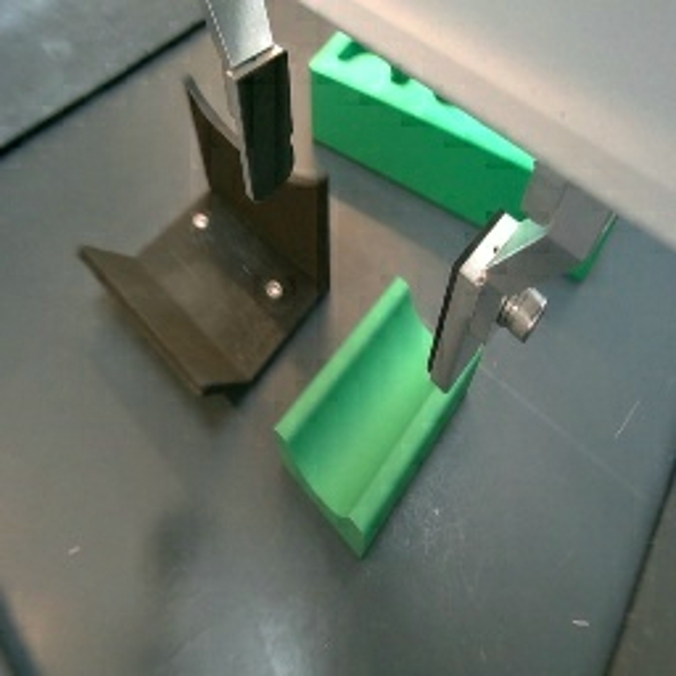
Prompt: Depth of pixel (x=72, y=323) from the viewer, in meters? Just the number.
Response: 0.276

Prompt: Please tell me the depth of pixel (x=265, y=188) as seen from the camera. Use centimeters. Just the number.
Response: 17.0

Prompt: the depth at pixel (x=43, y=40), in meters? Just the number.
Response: 0.365

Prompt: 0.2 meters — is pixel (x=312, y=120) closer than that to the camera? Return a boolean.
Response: false

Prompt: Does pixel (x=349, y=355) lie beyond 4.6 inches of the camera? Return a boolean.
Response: true

